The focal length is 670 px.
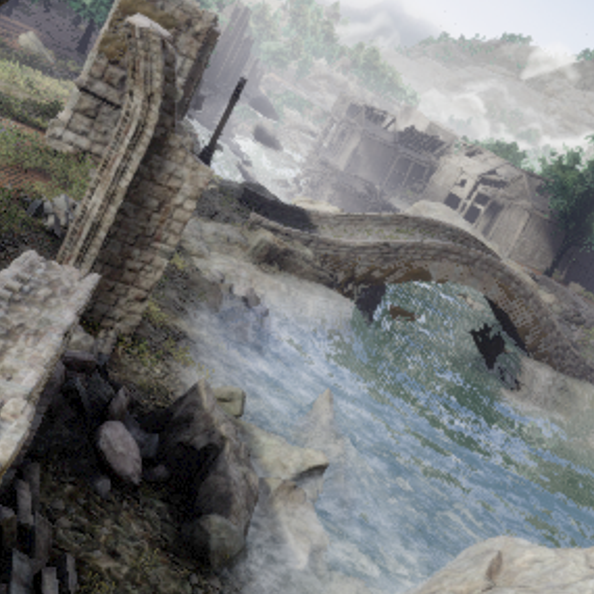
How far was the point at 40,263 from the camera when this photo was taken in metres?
9.62

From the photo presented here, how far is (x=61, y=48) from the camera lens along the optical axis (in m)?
48.5

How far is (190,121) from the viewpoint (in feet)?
176

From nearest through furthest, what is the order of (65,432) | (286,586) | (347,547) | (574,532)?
(65,432), (286,586), (347,547), (574,532)

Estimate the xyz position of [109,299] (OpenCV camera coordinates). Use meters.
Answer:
(-3.40, -0.03, 13.81)

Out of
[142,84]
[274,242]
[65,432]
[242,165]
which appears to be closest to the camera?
[65,432]

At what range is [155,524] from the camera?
9974 millimetres

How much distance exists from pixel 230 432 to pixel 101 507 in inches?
120

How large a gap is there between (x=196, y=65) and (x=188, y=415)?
14.5 m

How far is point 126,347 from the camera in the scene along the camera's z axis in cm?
1395

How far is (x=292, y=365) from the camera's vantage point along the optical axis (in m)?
20.7

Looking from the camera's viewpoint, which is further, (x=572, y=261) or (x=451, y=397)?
(x=572, y=261)

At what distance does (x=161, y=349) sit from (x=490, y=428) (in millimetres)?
14202

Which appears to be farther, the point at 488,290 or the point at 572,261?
the point at 572,261

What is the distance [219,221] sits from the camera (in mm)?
25903

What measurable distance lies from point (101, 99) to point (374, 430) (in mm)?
13310

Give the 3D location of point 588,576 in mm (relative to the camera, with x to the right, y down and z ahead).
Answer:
(4877, 4651, 10734)

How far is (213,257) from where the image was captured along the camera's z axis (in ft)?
73.8

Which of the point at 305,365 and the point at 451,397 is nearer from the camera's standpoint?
the point at 305,365

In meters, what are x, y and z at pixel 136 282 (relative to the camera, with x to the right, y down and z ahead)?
(-2.91, -0.34, 13.74)

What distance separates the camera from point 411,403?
77.0 feet

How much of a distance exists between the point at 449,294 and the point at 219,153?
18.3 meters

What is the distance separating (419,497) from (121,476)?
9291mm
